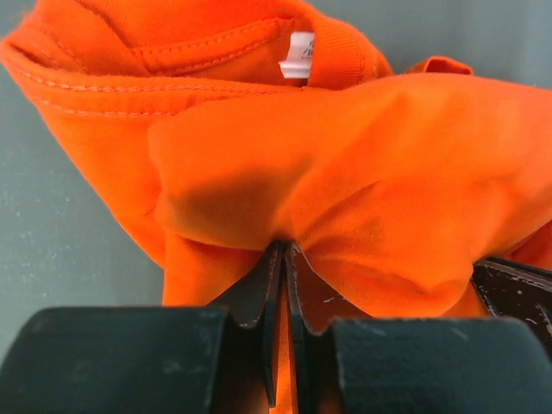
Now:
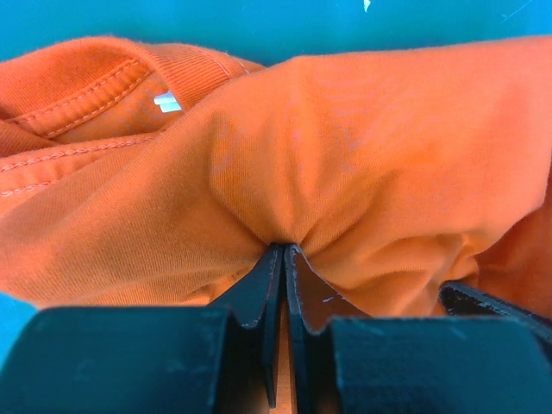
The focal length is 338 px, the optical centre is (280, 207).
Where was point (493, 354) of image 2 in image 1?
on the gripper
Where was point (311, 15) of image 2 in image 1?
hidden
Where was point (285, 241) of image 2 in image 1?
moved
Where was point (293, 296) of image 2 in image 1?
on the gripper
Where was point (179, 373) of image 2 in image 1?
on the gripper
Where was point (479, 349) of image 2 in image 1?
on the gripper
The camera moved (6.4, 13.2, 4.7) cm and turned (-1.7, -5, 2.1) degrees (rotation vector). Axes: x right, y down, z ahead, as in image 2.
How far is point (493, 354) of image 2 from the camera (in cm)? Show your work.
Match in image 1: it moves with the camera, so can't triangulate
Estimated depth ≈ 3.1 cm
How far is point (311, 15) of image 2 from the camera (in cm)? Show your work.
Match in image 1: hidden, so can't triangulate
Estimated depth ≈ 13.3 cm
